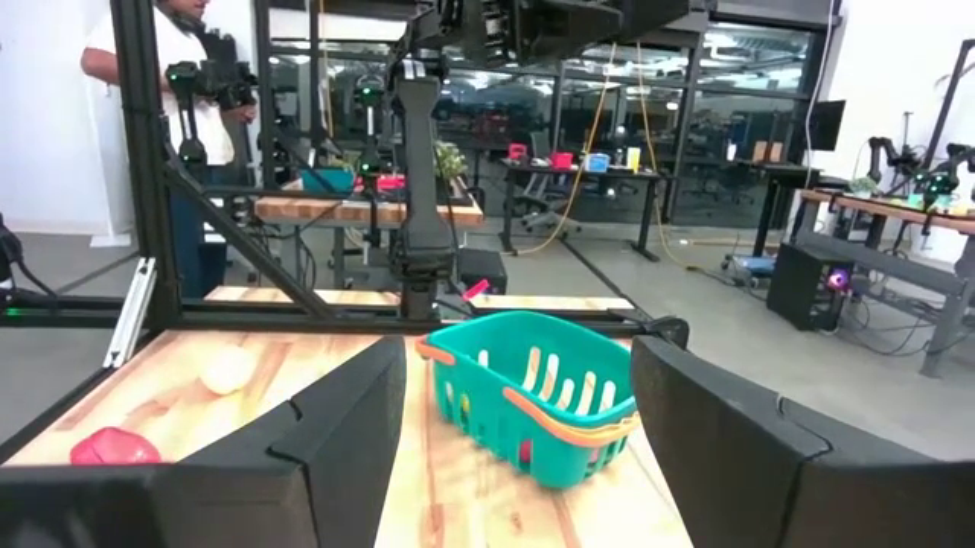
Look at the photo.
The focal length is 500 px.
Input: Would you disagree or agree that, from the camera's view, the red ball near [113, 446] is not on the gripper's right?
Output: Agree
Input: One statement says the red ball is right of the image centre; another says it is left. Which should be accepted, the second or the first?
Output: The second
